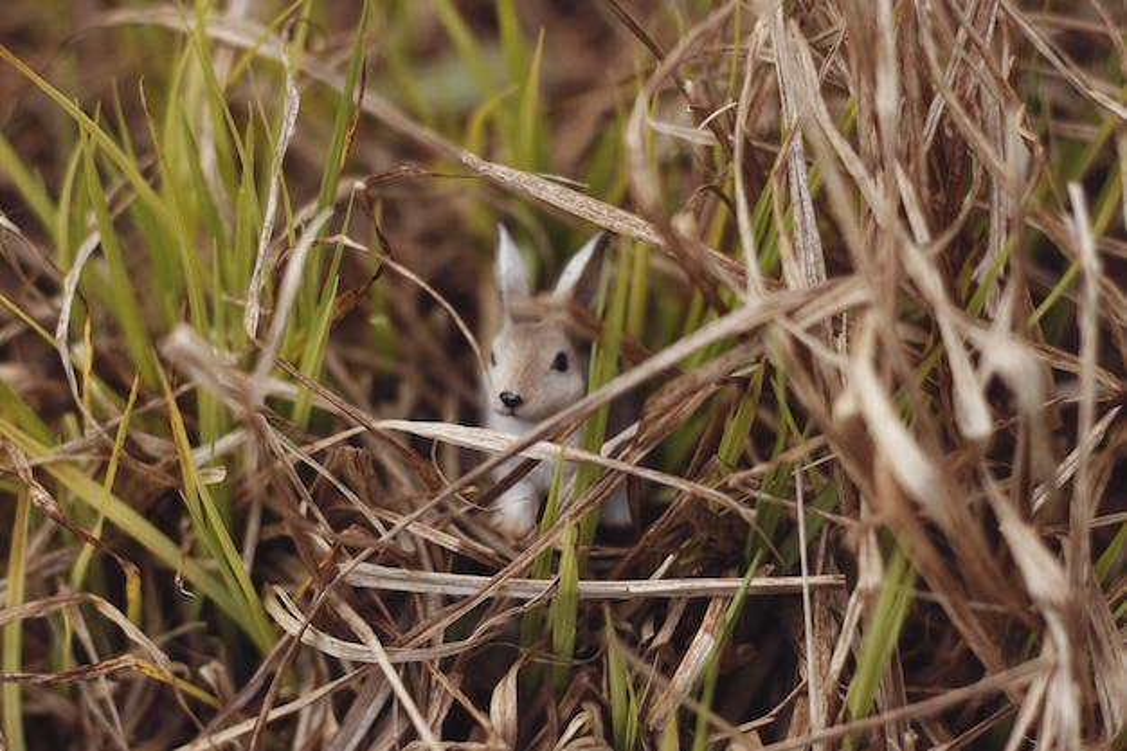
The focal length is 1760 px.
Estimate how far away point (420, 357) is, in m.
0.45
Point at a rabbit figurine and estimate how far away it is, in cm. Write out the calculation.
Location: (539, 380)
Edges: (503, 226), (524, 535)
Apparent span = sqrt((524 - 503)^2 + (535 - 226)^2) = 310 px
Actual span ≈ 7.2 cm
Distance = focal length * actual span / apparent span = 1760 * 7.2 / 310 = 40.9 cm
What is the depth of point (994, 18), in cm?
37.6
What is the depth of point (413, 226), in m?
0.48
